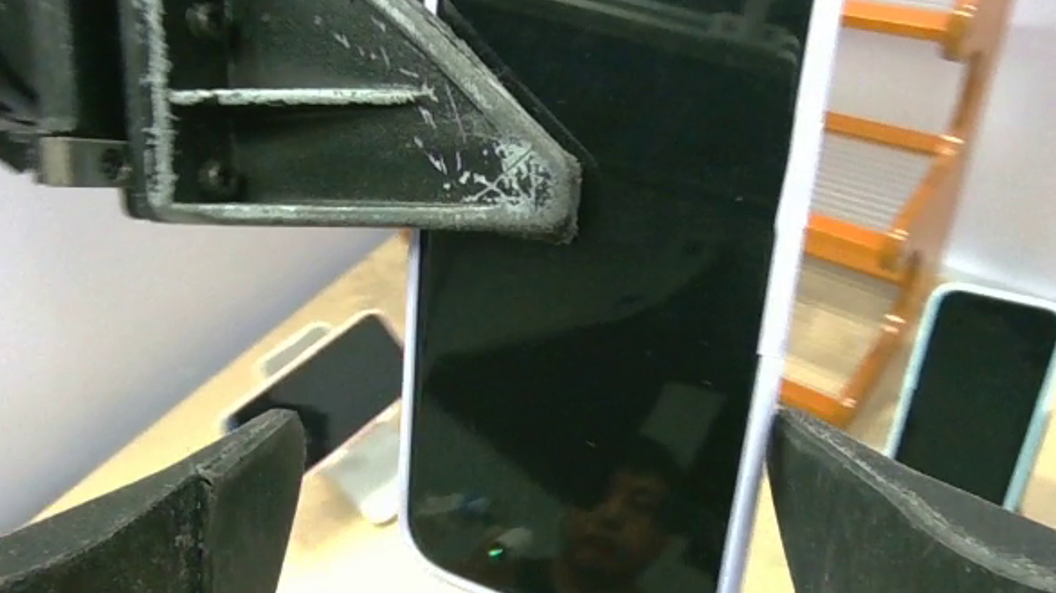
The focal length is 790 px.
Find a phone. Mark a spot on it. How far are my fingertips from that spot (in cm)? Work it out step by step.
Where the fingertips would meet: pixel (534, 424), depth ~ 15.0 cm
Phone: pixel (593, 345), depth ~ 15.0 cm
Ahead = object depth - fingertip depth = 15.0 - 15.0 = 0.0 cm
Right of the fingertips ~ 1.1 cm
Down from the fingertips ~ -1.5 cm
Distance = sqrt(ahead**2 + right**2 + down**2) = sqrt(0.0**2 + 1.1**2 + (-1.5)**2) = 1.9 cm
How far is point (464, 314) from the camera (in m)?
0.159
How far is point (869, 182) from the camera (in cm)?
65.7
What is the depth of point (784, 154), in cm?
12.9
